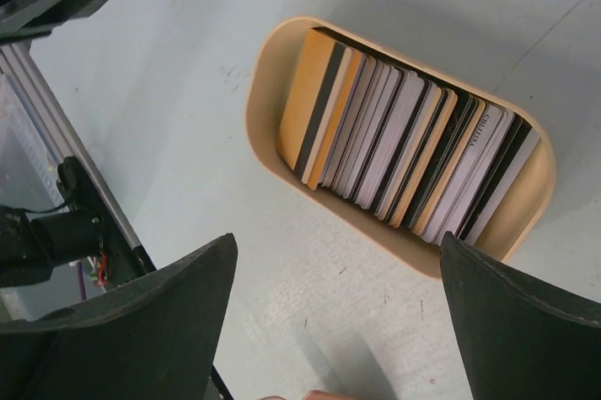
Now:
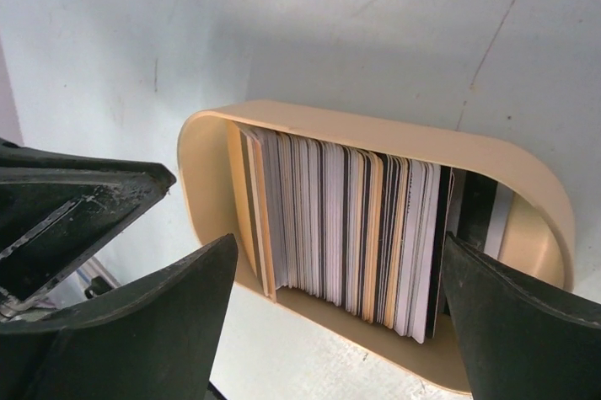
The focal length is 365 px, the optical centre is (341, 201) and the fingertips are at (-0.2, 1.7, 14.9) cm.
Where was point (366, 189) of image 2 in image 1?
[435, 116]
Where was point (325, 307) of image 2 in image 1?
[349, 207]
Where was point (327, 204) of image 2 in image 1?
[390, 120]
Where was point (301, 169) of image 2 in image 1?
[373, 84]
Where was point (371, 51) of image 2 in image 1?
[449, 20]
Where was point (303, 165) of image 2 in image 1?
[376, 81]
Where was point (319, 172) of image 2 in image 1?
[392, 93]
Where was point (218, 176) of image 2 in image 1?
[278, 77]
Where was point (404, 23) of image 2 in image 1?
[482, 7]
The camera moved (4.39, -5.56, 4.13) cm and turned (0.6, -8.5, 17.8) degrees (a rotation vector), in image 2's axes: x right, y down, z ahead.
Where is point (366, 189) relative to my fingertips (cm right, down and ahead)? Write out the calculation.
In image 1: (435, 116)
Lens distortion: small
Corrected for the turn = (435, 116) rotated by (-0.6, 8.5, -17.8) degrees = (462, 82)
Disparity in y = 82 - 189 = -107 px
Pixels from centre = 82 - 201 = -119 px
Depth = (focal length * move down - pixels from centre * move ahead) / disparity = (365 * (-5.56) - (-119) * 4.13) / (-107) = (-2029.4 - (-491.47)) / (-107) = -1537.93 / (-107) = 14.4 cm
Right of the camera = (x - centre x) * depth / focal length = (366 - 341) * 14.4 / 365 = 1.0 cm
Down from the camera = (y - centre y) * depth / focal length = (189 - 201) * 14.4 / 365 = -0.5 cm
Offset = (right, down, depth) - fingertips = (1.0, -0.5, 14.4) - (-0.2, 1.7, 14.9) = (1.2, -2.2, -0.5) cm
Is that point where the fingertips would close? maybe
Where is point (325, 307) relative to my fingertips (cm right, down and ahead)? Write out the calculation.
In image 1: (349, 207)
Lens distortion: small
Corrected for the turn = (349, 207) rotated by (-0.6, 8.5, -17.8) degrees = (405, 200)
Disparity in y = 200 - 307 = -107 px
Pixels from centre = 200 - 201 = -1 px
Depth = (focal length * move down - pixels from centre * move ahead) / disparity = (365 * (-5.56) - (-1) * 4.13) / (-107) = (-2029.4 - (-4.13)) / (-107) = -2025.27 / (-107) = 18.9 cm
Right of the camera = (x - centre x) * depth / focal length = (325 - 341) * 18.9 / 365 = -0.8 cm
Down from the camera = (y - centre y) * depth / focal length = (307 - 201) * 18.9 / 365 = 5.5 cm
Offset = (right, down, depth) - fingertips = (-0.8, 5.5, 18.9) - (-0.2, 1.7, 14.9) = (-0.6, 3.8, 4.0) cm
Is that point where the fingertips would close? no
